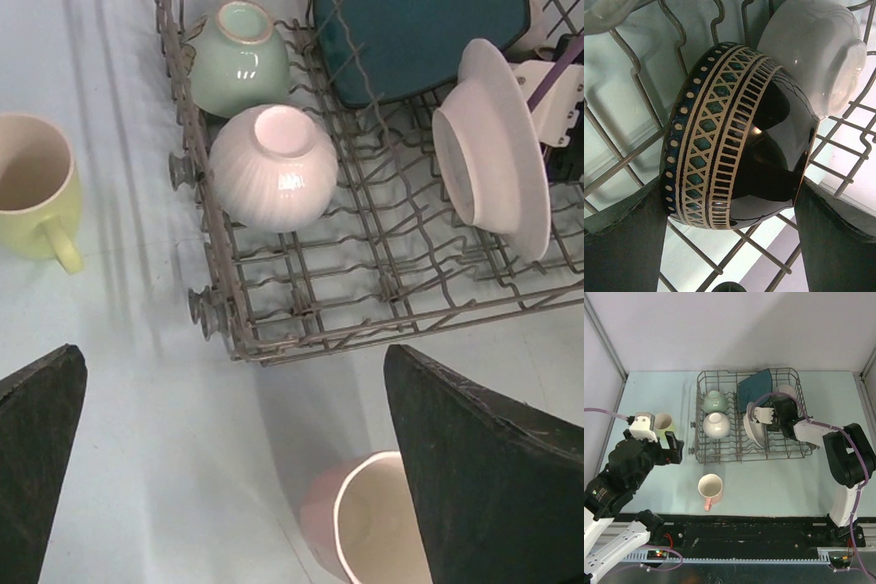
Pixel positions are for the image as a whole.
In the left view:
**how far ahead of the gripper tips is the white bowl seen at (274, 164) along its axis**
About 27.1 cm.

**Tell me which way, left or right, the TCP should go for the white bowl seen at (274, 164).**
Right.

